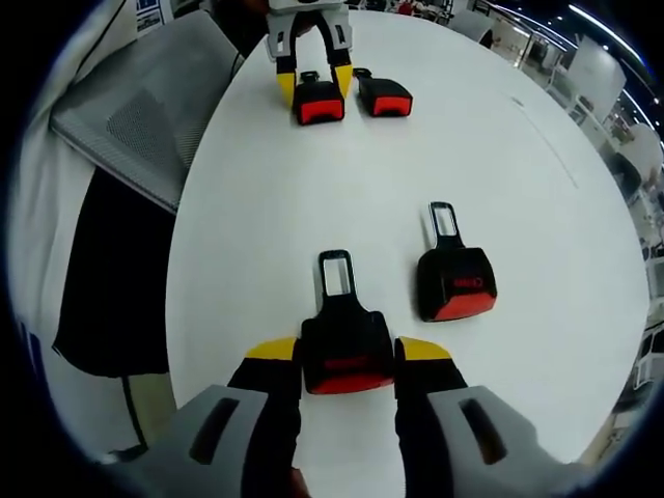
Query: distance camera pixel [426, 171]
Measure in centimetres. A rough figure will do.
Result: 19 cm.
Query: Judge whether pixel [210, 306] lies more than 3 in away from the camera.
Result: Yep.
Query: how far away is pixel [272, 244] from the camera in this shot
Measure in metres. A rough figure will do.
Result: 0.16 m.
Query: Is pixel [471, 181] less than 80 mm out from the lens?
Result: Nope.
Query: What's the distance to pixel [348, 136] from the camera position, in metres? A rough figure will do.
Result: 0.21 m.
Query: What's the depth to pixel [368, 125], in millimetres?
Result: 217 mm.
